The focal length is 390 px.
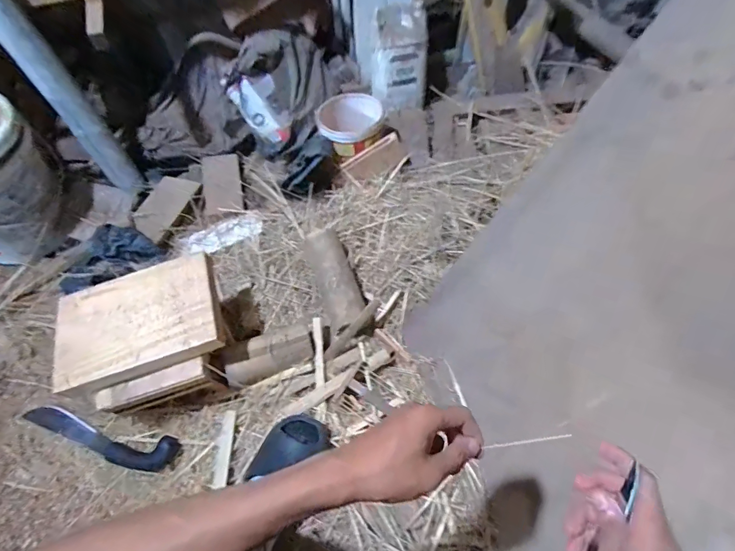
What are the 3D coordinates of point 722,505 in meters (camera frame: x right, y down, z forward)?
(0.355, 0.230, 0.393)

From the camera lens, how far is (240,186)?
107.0 cm

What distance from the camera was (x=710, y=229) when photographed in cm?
40.9

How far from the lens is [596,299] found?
0.52 metres

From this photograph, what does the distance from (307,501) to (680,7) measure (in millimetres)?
604

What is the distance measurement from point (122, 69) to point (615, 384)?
1.35m

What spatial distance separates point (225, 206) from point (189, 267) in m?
0.36

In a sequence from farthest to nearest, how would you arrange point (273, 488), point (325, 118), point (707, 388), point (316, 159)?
point (325, 118), point (316, 159), point (707, 388), point (273, 488)

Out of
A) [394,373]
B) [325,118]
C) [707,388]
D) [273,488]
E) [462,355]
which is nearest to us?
[273,488]

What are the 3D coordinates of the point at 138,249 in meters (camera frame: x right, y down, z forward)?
(-0.555, -0.062, 0.953)

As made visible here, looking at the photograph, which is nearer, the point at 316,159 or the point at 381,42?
the point at 316,159

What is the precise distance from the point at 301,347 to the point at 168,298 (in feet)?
0.86

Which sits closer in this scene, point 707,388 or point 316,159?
point 707,388

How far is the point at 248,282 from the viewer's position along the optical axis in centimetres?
91.0

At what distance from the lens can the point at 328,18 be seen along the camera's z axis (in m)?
1.28

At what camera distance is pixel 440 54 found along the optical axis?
3.959ft

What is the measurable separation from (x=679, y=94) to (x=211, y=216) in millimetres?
973

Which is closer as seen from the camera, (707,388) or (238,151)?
(707,388)

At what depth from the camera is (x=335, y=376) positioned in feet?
2.57

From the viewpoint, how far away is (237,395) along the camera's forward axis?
2.565ft

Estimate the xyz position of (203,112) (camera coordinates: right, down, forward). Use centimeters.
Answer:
(-46.4, -45.8, 110.8)

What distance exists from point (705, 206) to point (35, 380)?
1.16 m

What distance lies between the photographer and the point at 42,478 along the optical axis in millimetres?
737
